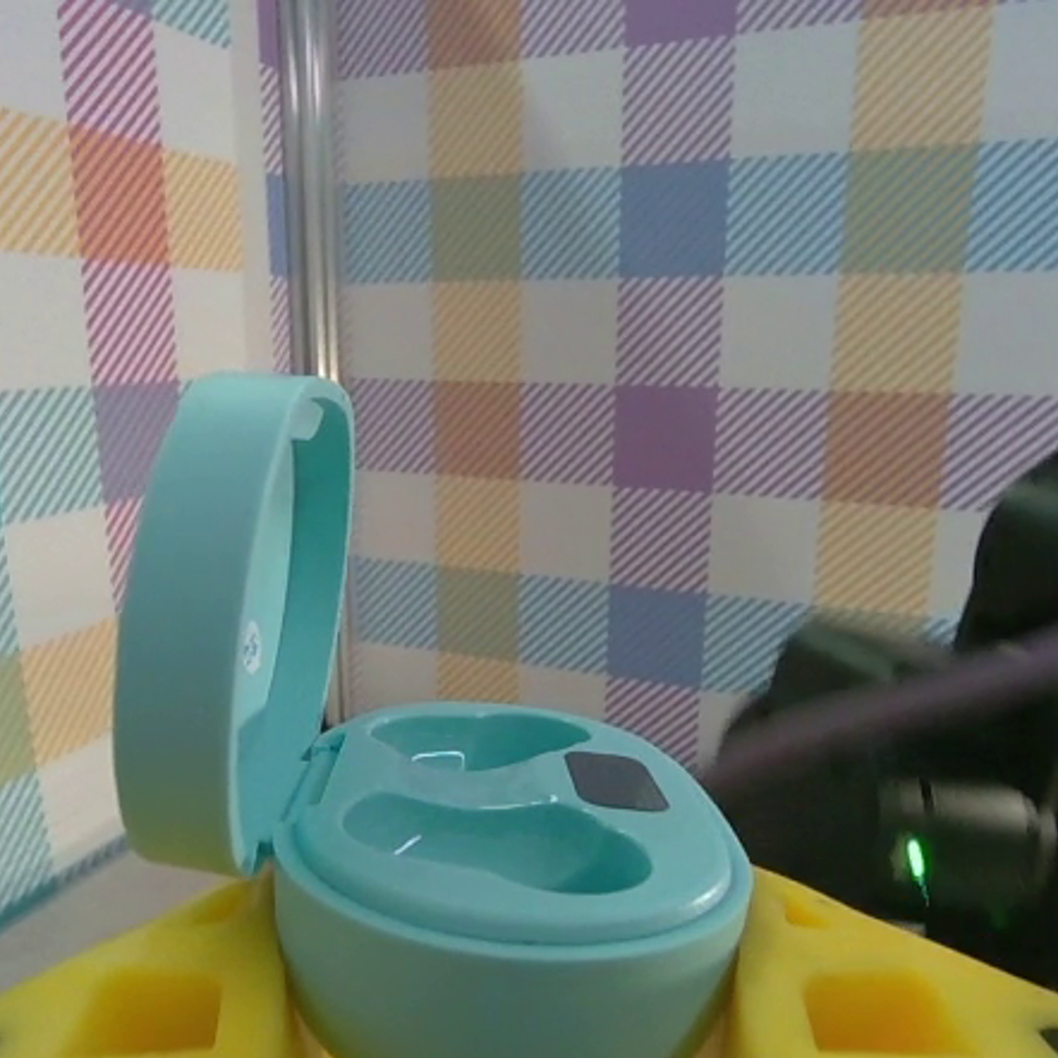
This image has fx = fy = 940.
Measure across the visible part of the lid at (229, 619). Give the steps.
Actual size: about 3.9 cm
Edges: (194, 866), (264, 376)
Apparent size = sqrt((264 - 194)^2 + (866 - 376)^2) = 495 px
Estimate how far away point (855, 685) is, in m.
0.21
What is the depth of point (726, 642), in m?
0.82
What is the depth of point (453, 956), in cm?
6.0
